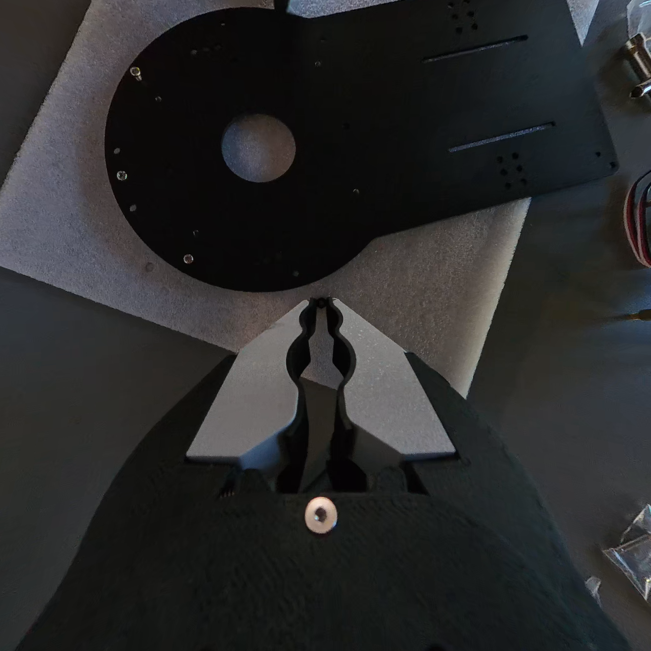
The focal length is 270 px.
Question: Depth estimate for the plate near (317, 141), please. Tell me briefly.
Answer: About 15.4 cm from the camera.

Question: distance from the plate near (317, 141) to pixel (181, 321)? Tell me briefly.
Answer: Around 12.7 cm, point to point.

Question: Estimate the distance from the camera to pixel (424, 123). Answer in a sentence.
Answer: It's about 15.8 cm away.

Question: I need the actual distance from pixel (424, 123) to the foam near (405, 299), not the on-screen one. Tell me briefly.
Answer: Somewhere around 10.3 cm.

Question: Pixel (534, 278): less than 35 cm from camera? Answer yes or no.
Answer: Yes

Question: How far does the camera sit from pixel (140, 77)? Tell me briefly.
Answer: Maybe 14.9 cm.

